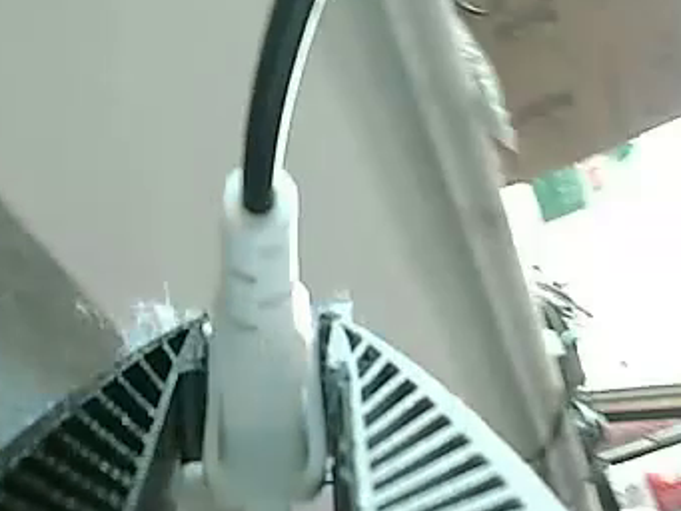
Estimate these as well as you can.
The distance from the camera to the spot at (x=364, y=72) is 18.4 in.
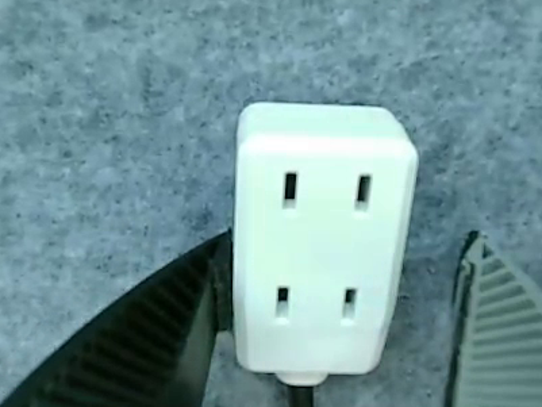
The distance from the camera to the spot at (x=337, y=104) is 4.6 in.
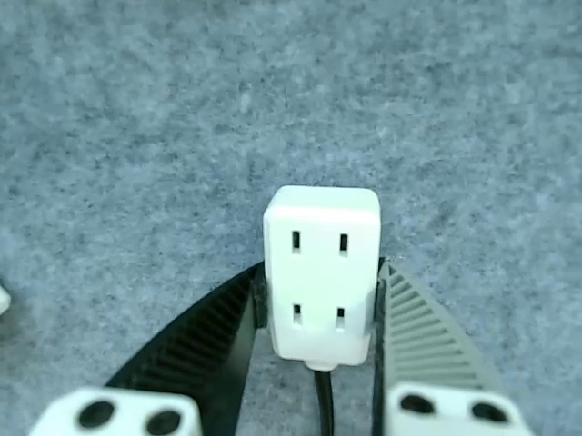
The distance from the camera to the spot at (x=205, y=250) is 5.1 in.
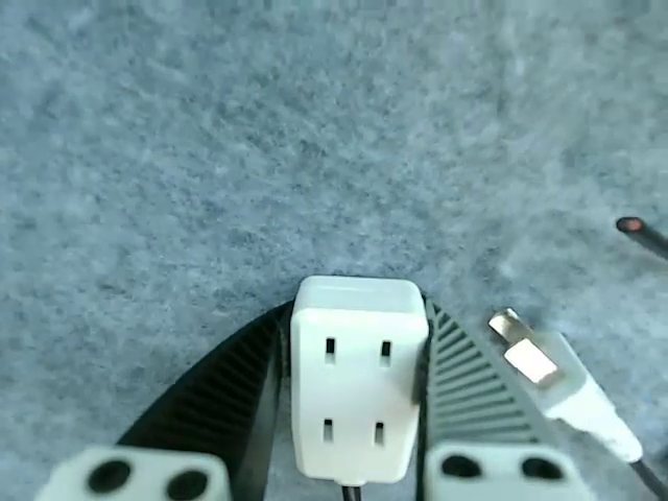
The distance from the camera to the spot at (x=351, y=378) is 4.3 in.
